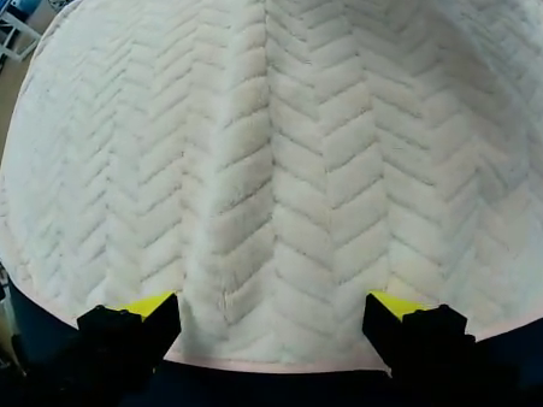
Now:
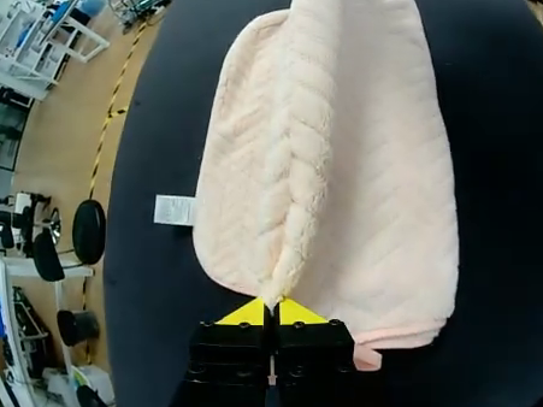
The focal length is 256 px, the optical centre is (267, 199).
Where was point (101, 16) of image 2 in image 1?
[38, 11]
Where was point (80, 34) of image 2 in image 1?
[17, 32]
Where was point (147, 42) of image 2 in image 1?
hidden
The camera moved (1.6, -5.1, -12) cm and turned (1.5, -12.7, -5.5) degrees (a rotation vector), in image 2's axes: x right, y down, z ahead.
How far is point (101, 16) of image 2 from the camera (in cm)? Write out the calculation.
Match in image 1: (38, 11)
Lens distortion: too large to triangulate
Estimated depth ≈ 224.8 cm
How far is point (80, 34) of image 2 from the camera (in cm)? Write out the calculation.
Match in image 1: (17, 32)
Lens distortion: too large to triangulate
Estimated depth ≈ 236.3 cm
